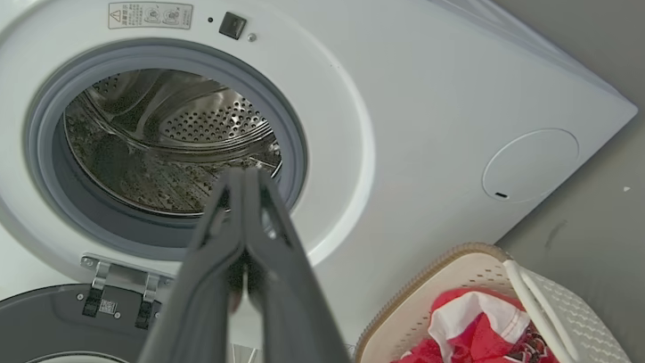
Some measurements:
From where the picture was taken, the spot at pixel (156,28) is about 40.4 centimeters away.
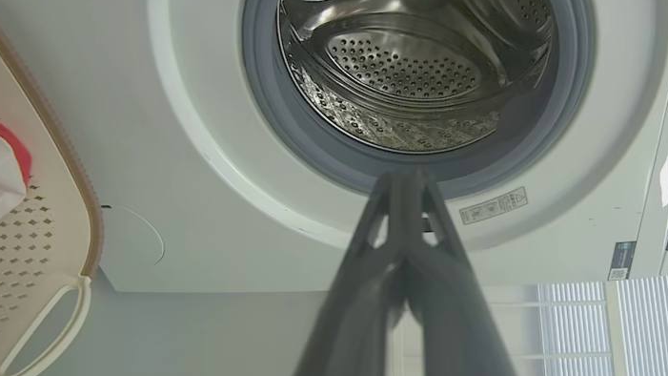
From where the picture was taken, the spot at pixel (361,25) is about 82.5 centimeters away.
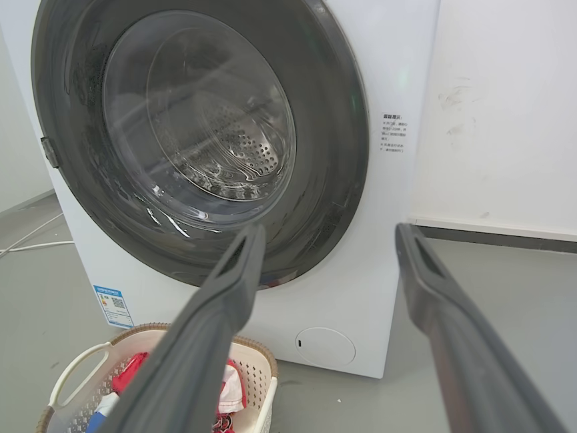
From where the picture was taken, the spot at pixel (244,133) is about 49.5 centimeters away.
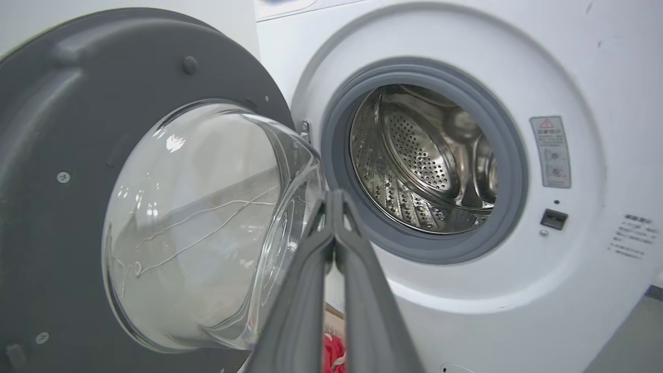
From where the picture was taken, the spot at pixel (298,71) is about 44.5 centimeters away.
